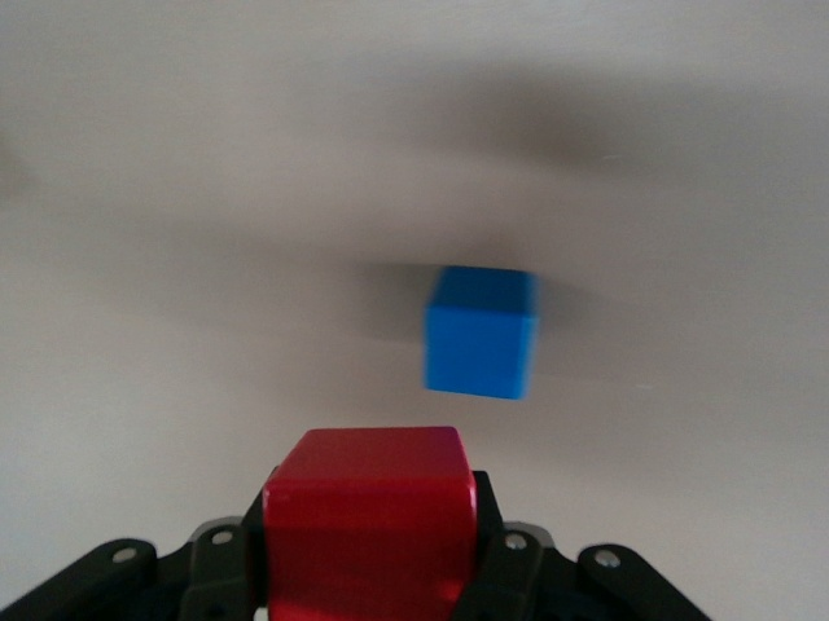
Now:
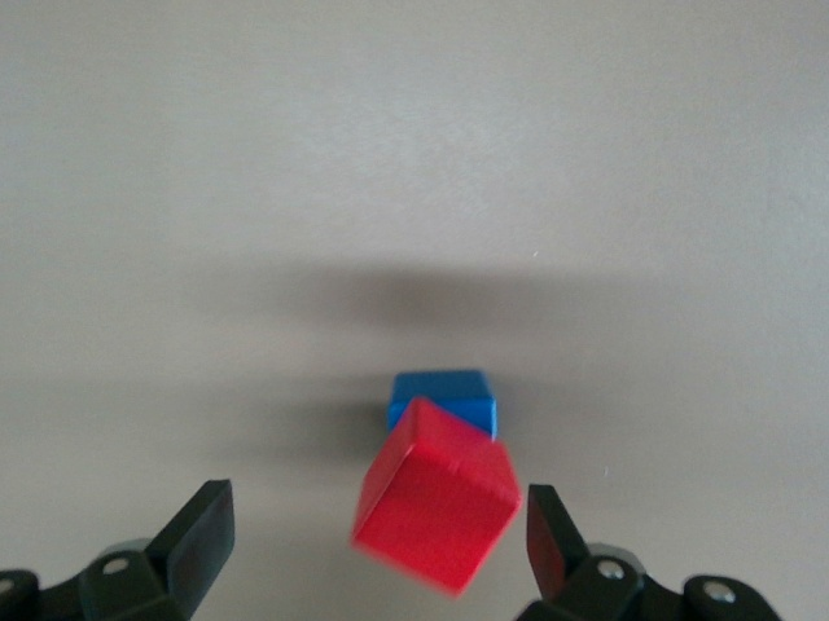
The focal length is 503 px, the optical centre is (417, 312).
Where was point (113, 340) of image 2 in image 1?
[183, 205]
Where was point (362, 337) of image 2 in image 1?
[414, 227]
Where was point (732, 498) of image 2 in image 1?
[772, 432]
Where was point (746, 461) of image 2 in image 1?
[800, 402]
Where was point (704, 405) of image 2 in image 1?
[768, 342]
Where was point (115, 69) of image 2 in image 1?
out of view
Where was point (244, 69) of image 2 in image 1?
out of view
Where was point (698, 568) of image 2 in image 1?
[717, 484]
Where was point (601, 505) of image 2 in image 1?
[632, 416]
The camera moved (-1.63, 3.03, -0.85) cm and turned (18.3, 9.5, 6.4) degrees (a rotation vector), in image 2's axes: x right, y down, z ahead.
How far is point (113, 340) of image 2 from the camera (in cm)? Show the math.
Same point in image 1: (183, 205)
Lens distortion: small
Corrected for the turn = (183, 205) rotated by (-18.3, -9.5, -6.4) degrees = (72, 399)
Disparity in y = 399 - 340 = 59 px
Pixels from centre = 399 - 312 = 87 px
Depth = (focal length * move down - pixels from centre * move ahead) / disparity = (503 * 3.03 - 87 * (-0.85)) / 59 = (1524.09 - (-73.95)) / 59 = 1598.04 / 59 = 27.1 cm
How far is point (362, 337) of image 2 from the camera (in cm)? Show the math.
Same point in image 1: (414, 227)
Lens distortion: small
Corrected for the turn = (414, 227) rotated by (-18.3, -9.5, -6.4) degrees = (329, 395)
Disparity in y = 395 - 337 = 58 px
Pixels from centre = 395 - 312 = 83 px
Depth = (focal length * move down - pixels from centre * move ahead) / disparity = (503 * 3.03 - 83 * (-0.85)) / 58 = (1524.09 - (-70.55)) / 58 = 1594.64 / 58 = 27.5 cm
